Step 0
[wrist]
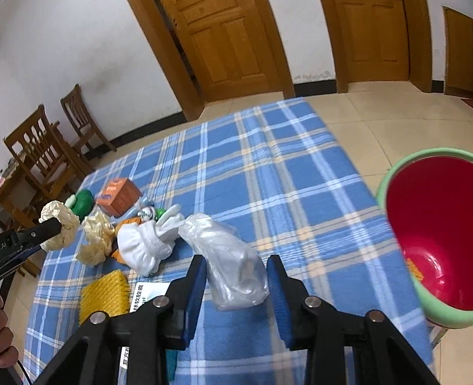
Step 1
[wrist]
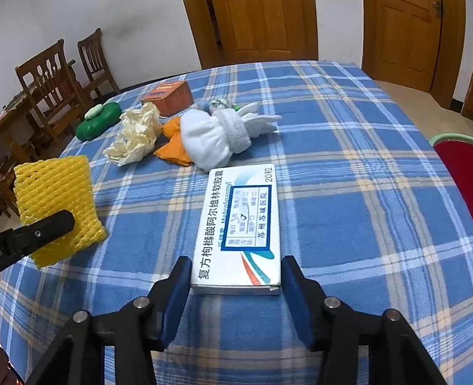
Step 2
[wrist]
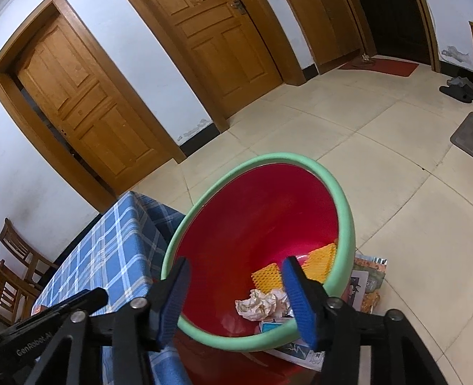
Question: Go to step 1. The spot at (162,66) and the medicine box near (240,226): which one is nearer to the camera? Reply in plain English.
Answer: The medicine box near (240,226), I think.

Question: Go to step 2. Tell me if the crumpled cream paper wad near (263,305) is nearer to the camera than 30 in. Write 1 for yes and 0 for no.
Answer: 1

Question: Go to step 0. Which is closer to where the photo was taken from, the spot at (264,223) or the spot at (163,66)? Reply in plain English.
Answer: The spot at (264,223), I think.

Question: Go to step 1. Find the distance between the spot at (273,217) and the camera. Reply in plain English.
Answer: The spot at (273,217) sits about 4.9 in away.

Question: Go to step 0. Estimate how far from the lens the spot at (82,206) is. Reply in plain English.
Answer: I'd estimate 13.3 in.

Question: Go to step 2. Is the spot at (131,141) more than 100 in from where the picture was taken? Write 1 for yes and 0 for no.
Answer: 0

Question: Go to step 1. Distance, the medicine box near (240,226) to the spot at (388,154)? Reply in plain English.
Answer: Roughly 6.2 in in a straight line.

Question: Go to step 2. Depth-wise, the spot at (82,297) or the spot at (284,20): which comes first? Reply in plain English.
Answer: The nearer one is the spot at (82,297).

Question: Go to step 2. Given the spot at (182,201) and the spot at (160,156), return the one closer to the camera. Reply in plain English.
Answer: The spot at (182,201) is nearer the lens.

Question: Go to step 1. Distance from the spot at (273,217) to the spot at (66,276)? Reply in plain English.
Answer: Roughly 7.5 in in a straight line.

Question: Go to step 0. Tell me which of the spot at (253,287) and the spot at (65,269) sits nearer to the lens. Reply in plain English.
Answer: The spot at (253,287) is closest.

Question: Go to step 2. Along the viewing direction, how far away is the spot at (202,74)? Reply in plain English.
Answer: The spot at (202,74) sits about 68.1 in away.

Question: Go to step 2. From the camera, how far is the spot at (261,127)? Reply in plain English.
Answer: Around 62.3 in.

